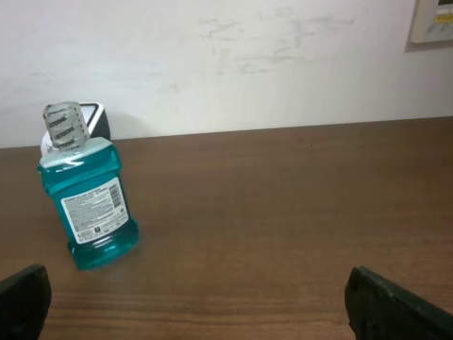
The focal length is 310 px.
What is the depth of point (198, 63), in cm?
56.5
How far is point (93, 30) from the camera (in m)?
0.546
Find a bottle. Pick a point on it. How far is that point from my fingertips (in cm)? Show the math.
Where the fingertips would meet: at (195, 281), depth ≈ 9.5 cm
Bottle: at (80, 168), depth ≈ 27.9 cm
Ahead = object depth - fingertip depth = 27.9 - 9.5 = 18.4 cm
Right of the fingertips ≈ -10.5 cm
Down from the fingertips ≈ -3.5 cm
Straight-line distance = sqrt(ahead^2 + right^2 + down^2) = sqrt(18.4^2 + (-10.5)^2 + (-3.5)^2) = 21.5 cm
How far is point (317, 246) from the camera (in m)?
0.329
